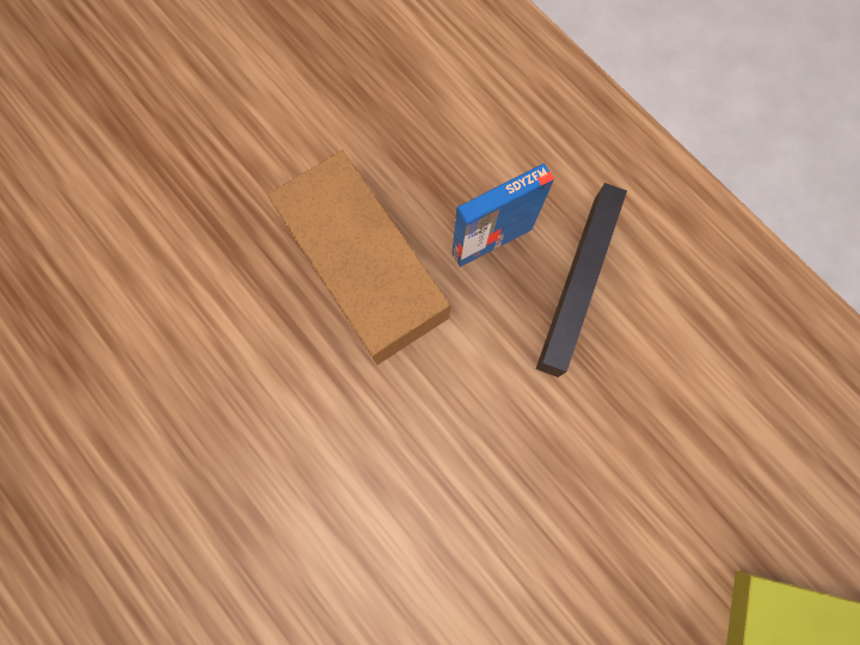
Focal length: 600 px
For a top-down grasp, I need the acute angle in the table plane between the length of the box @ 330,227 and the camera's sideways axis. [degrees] 56 degrees
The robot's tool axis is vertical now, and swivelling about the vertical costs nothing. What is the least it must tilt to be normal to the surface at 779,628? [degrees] 0 degrees
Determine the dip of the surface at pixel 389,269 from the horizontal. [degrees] 0 degrees
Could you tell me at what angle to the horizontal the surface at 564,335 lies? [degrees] 0 degrees
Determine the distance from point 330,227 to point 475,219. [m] 0.080 m
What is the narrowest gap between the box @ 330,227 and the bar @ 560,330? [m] 0.053 m
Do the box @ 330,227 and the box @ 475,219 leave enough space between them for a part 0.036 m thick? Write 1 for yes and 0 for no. 0
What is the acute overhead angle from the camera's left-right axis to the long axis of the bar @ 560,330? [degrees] 69 degrees
